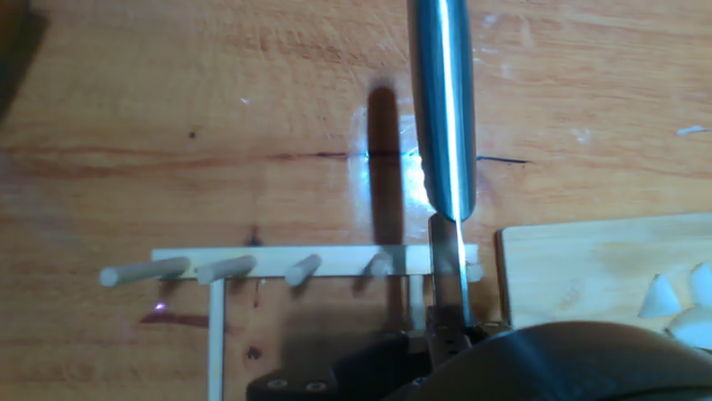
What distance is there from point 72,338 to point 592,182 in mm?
369

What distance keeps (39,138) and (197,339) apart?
179 millimetres

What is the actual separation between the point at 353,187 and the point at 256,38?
12.7 centimetres

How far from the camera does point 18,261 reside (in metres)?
0.346

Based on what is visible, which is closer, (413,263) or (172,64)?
(413,263)

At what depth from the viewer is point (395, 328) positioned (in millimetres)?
339

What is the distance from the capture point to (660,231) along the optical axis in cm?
32.7

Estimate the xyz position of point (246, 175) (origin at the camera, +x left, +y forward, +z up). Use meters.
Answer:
(0.081, 0.350, 0.019)

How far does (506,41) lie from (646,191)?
0.141 metres

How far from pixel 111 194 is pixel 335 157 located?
15.7cm

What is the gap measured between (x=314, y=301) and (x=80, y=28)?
25.5 cm

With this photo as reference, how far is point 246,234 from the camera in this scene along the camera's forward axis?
1.136ft

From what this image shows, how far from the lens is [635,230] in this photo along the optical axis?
0.327m

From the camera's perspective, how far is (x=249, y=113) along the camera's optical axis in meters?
0.353

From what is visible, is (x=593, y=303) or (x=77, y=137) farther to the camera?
(x=77, y=137)

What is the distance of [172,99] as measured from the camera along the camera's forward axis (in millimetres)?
355

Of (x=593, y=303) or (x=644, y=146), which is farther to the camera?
(x=644, y=146)

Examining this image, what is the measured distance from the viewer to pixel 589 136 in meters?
0.350

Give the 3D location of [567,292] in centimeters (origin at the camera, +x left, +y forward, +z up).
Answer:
(-13.1, 32.3, -5.7)

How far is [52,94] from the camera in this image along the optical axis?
35.6cm

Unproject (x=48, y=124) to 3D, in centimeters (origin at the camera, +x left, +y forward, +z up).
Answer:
(22.1, 35.4, 5.5)
